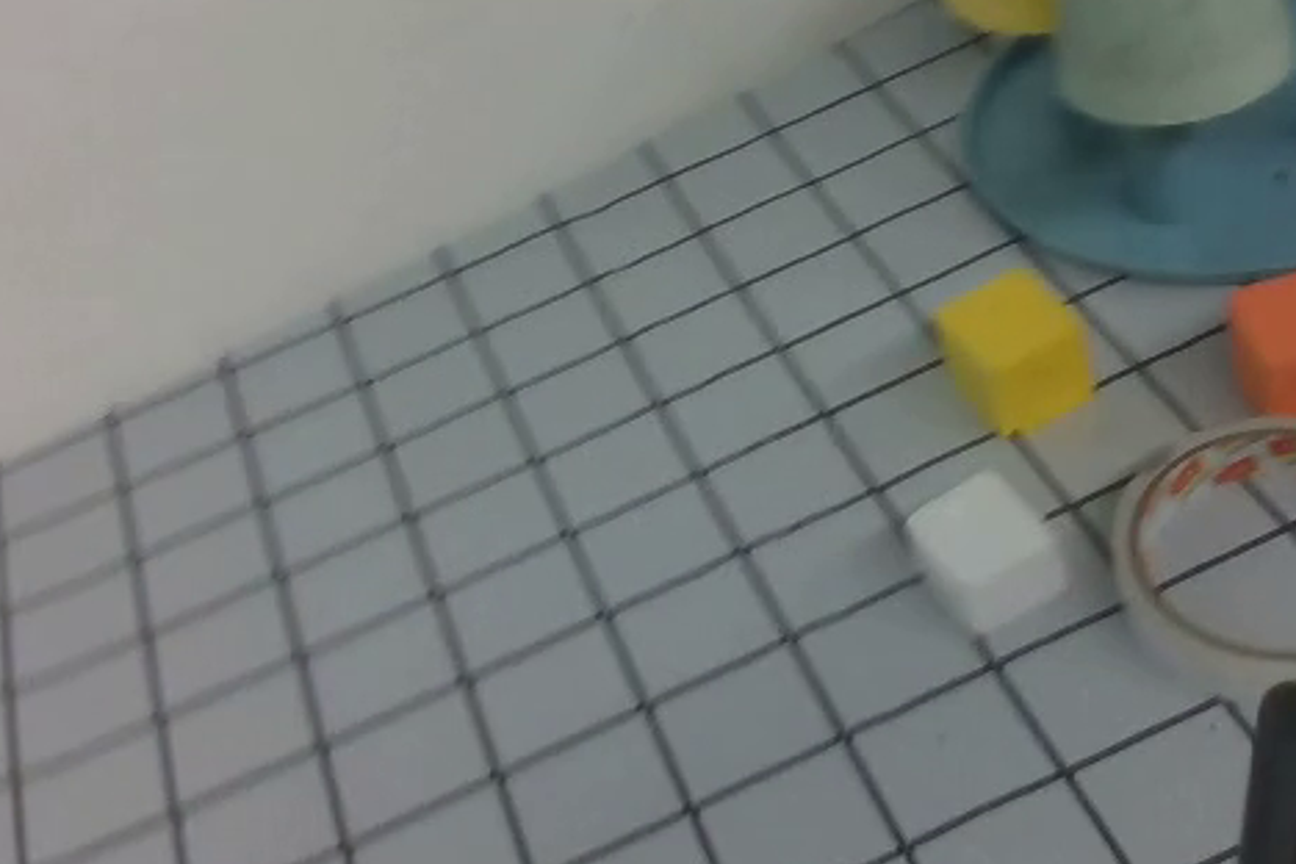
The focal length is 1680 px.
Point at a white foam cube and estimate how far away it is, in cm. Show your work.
Location: (990, 552)
Edge pixels: (954, 491), (1021, 615)
Apparent span = sqrt((1021 - 954)**2 + (615 - 491)**2) = 141 px
True span ~ 4.0 cm
Depth = focal length * true span / apparent span = 1680 * 4.0 / 141 = 47.7 cm
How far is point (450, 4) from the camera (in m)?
0.631
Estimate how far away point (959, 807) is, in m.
0.452
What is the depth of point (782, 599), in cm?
51.6
